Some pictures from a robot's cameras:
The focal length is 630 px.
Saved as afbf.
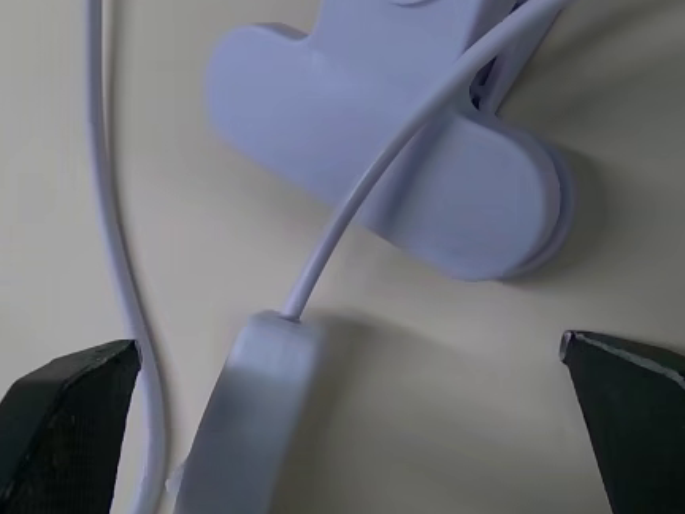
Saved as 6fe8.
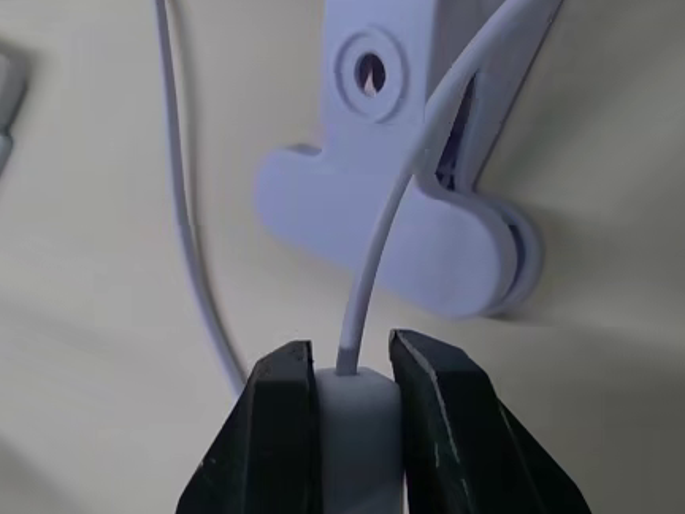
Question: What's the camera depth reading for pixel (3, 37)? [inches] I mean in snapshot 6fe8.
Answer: Maybe 12.1 inches.

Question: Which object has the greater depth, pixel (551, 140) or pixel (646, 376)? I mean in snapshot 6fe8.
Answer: I think pixel (551, 140).

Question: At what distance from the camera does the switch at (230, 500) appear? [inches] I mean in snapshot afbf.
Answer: Its depth is about 4.0 inches.

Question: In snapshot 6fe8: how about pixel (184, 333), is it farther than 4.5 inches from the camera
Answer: Yes.

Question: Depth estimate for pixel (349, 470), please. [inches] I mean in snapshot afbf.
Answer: It's roughly 4.6 inches from the lens.

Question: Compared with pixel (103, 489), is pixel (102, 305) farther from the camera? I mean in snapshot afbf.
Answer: Yes.

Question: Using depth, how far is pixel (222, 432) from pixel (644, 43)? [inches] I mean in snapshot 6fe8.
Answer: They're about 4.9 inches apart.

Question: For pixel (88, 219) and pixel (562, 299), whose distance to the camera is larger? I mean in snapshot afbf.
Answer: Probably pixel (88, 219).

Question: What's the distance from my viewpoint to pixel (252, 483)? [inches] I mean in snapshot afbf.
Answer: It's about 4.0 inches away.

